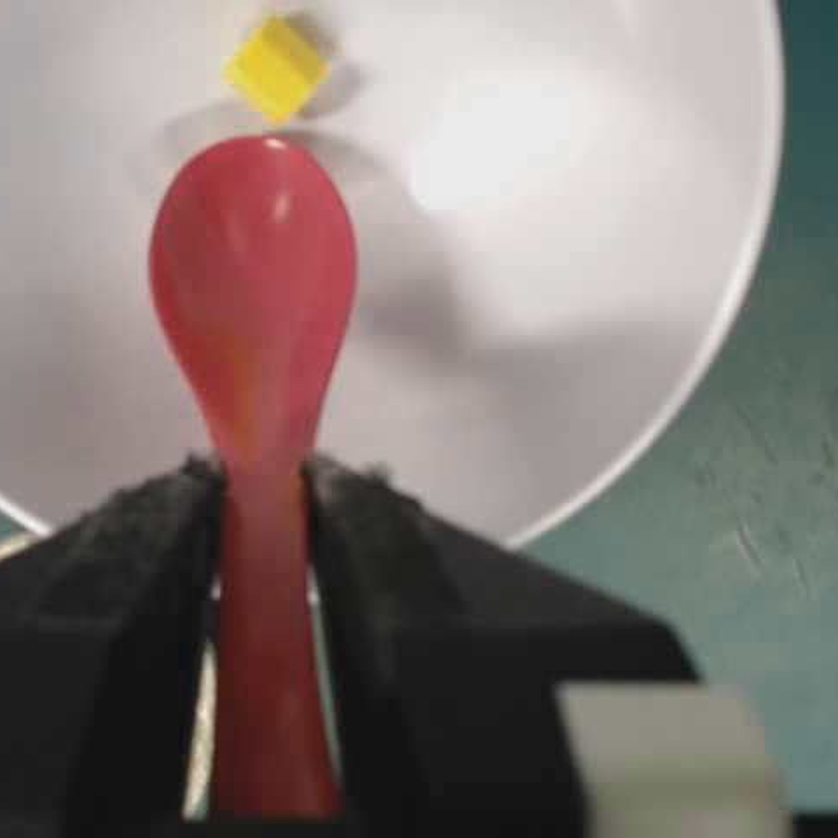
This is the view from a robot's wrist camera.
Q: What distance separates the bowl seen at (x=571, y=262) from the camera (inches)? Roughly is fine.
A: The camera is 8 in from the bowl seen at (x=571, y=262).
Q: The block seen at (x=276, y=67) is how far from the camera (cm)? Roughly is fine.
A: Roughly 22 cm.
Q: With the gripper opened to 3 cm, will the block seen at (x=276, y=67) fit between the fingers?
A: yep
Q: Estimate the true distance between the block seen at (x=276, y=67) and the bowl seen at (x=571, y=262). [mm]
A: Somewhere around 69 mm.
